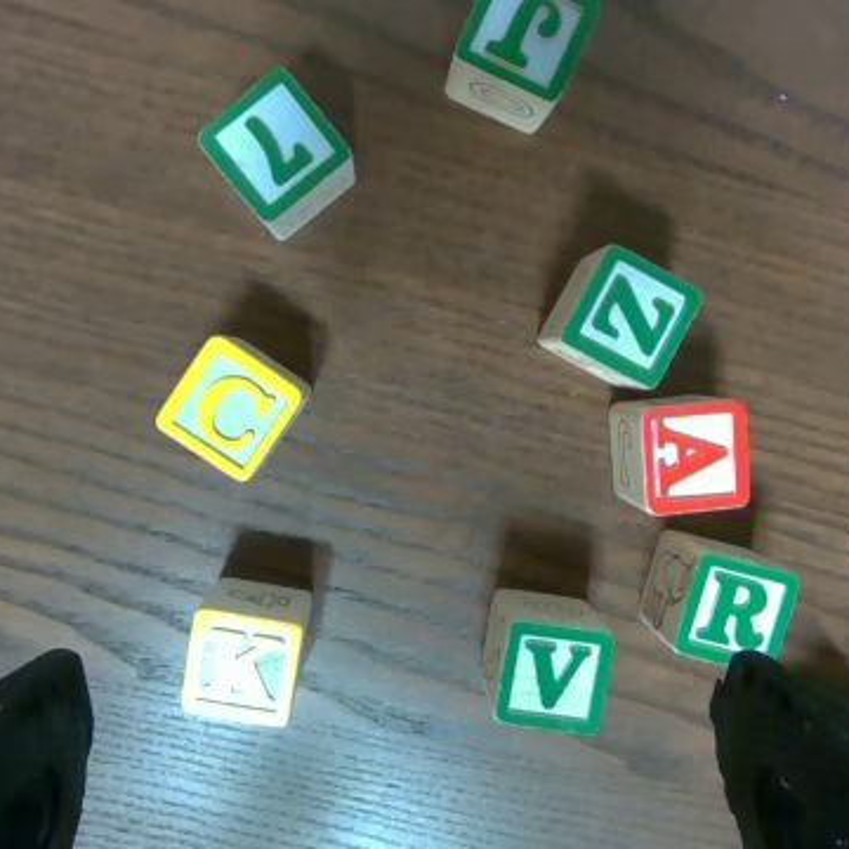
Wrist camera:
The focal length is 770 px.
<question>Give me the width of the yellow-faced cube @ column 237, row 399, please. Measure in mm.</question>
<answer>30 mm or so.</answer>
